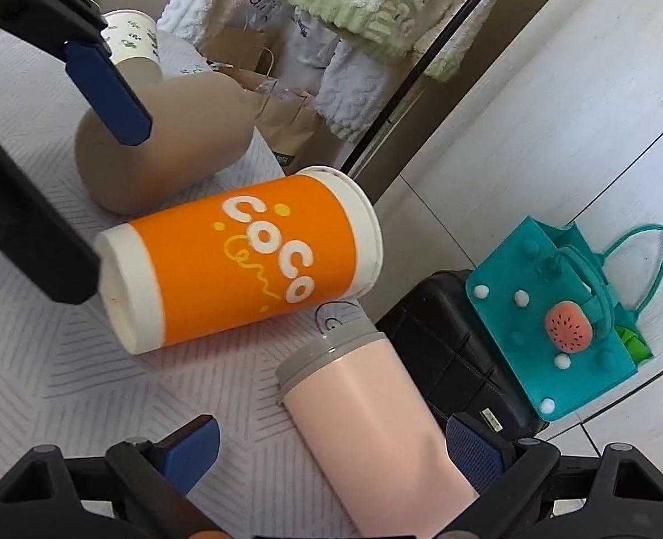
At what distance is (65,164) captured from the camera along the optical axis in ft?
0.779

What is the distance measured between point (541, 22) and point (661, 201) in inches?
16.62

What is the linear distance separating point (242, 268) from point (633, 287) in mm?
744

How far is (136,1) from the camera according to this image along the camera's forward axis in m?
1.111

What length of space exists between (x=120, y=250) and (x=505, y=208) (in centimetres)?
79.4

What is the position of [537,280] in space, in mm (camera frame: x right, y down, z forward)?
(318, 9, 598)

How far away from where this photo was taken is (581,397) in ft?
1.836

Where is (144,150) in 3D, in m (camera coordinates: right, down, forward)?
(-0.097, -0.065, 0.201)

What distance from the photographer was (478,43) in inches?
33.57

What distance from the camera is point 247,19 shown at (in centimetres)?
125.5

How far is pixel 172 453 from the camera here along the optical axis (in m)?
0.099

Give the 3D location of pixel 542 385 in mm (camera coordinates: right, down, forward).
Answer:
(346, 180, 609)

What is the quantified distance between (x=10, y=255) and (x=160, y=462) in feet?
0.213

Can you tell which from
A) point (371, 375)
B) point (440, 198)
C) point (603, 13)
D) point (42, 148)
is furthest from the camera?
point (440, 198)

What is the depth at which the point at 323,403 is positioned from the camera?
0.182 meters

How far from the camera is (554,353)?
0.586 m

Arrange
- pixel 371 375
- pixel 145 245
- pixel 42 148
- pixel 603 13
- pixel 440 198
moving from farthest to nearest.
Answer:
pixel 440 198 → pixel 603 13 → pixel 42 148 → pixel 371 375 → pixel 145 245

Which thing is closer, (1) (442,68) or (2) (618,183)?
(2) (618,183)

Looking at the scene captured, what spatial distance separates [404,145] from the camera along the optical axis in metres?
1.165

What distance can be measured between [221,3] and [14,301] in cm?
92.9

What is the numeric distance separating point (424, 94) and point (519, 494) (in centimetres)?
111.9

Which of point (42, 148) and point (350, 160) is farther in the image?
point (350, 160)

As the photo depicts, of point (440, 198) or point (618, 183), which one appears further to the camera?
point (440, 198)
